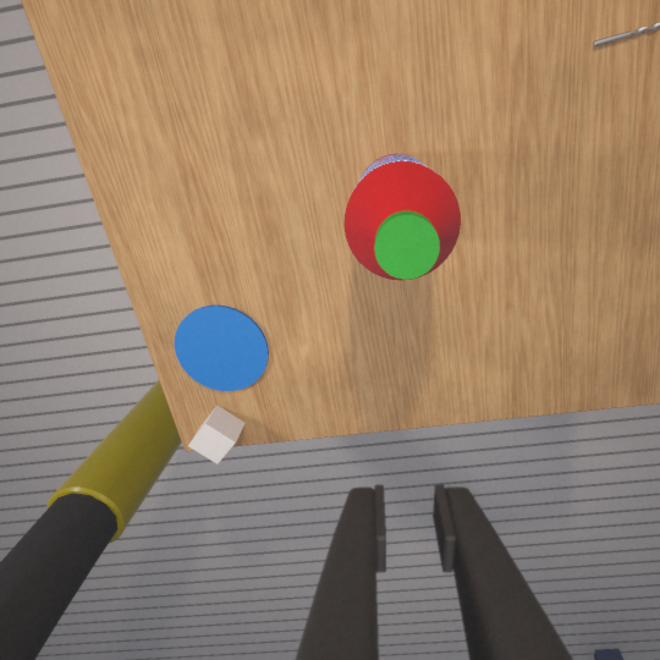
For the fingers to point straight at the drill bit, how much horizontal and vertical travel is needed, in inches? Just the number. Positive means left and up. -7.3, 6.2
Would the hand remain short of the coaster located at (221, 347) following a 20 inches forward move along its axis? no
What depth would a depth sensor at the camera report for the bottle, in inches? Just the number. 8.2
